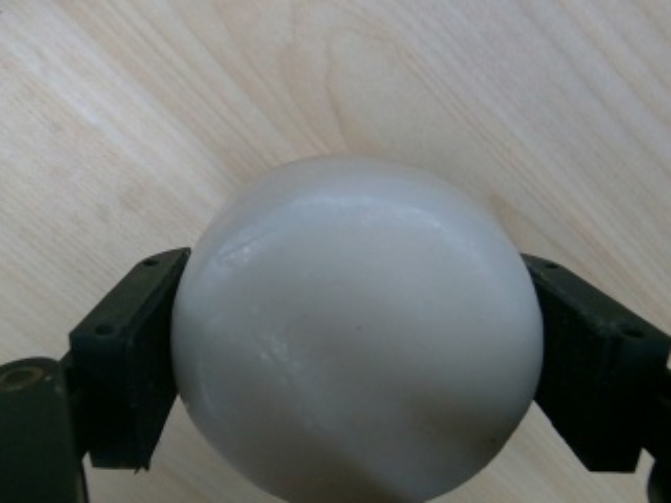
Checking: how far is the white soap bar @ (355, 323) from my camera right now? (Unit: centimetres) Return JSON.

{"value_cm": 7}

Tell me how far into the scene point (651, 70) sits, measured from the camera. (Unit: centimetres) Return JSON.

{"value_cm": 14}

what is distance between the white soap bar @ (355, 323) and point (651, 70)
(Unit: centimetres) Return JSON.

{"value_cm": 13}

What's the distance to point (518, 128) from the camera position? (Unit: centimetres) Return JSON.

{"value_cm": 14}

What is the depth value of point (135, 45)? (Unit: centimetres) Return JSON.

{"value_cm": 13}

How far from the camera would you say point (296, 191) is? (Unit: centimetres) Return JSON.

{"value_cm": 7}

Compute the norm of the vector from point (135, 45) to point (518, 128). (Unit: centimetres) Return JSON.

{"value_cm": 12}

